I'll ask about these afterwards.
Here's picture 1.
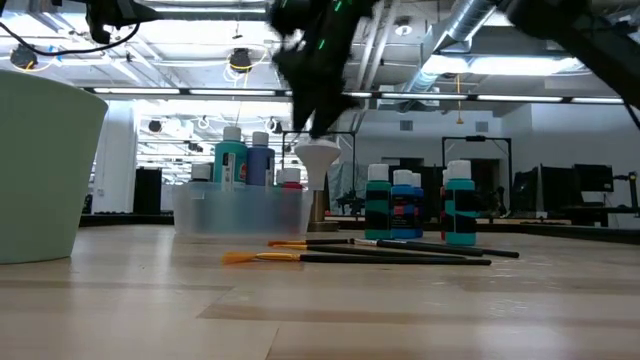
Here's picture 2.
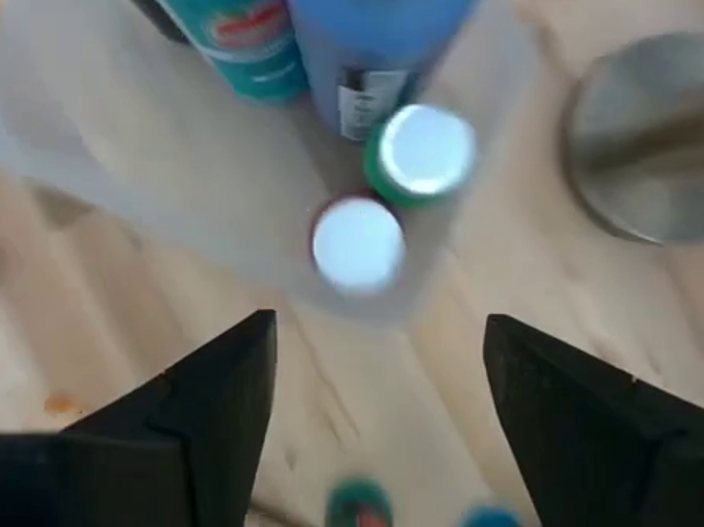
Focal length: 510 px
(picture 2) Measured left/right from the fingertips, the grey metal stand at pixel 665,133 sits 12 centimetres to the right.
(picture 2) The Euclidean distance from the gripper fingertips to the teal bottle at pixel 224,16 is 10 centimetres.
